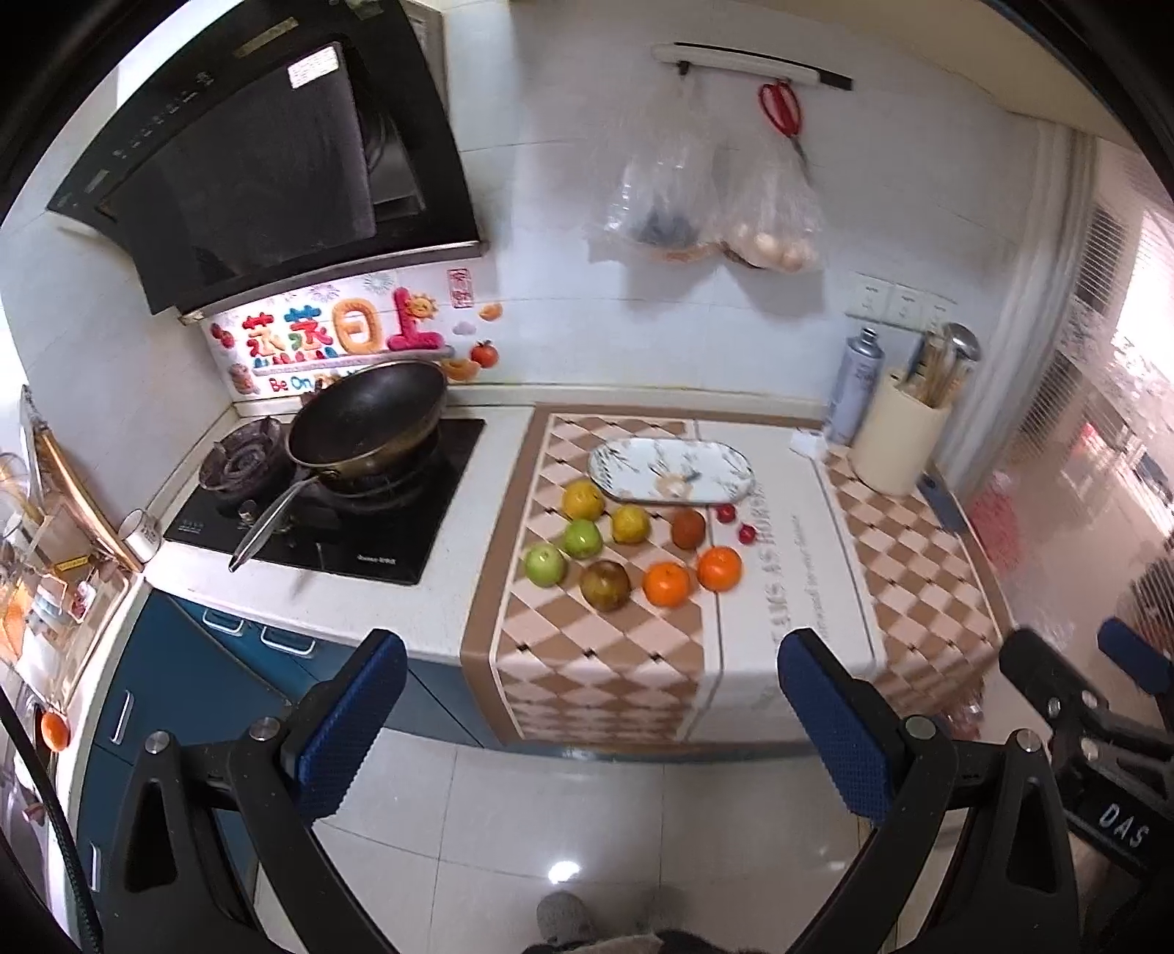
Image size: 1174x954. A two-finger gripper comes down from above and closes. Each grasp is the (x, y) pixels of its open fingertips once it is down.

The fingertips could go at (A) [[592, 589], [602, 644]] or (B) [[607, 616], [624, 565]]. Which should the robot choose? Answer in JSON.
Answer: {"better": "B", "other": "finger_hits_object"}

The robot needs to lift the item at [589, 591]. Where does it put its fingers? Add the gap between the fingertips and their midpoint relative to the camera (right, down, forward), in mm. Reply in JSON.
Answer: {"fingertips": [[577, 583], [633, 587]], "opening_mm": 75, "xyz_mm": [19, 115, 586]}

